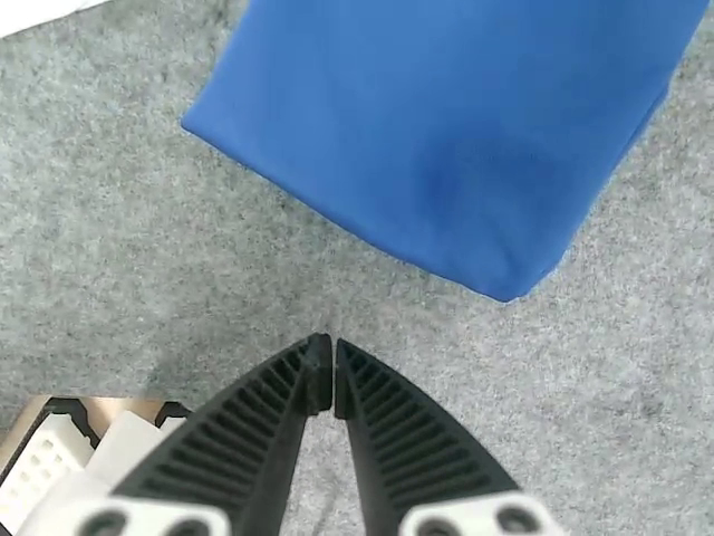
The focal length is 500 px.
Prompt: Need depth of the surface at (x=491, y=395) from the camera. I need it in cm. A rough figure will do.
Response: Around 28 cm.

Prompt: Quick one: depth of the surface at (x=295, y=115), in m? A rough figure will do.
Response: Around 0.18 m.

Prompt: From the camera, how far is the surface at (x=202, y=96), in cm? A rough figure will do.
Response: 18 cm from the camera.

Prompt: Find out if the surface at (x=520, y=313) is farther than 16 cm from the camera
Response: Yes.

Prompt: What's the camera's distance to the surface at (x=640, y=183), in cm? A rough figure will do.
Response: Depth: 25 cm.

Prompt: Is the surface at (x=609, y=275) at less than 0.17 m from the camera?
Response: No.

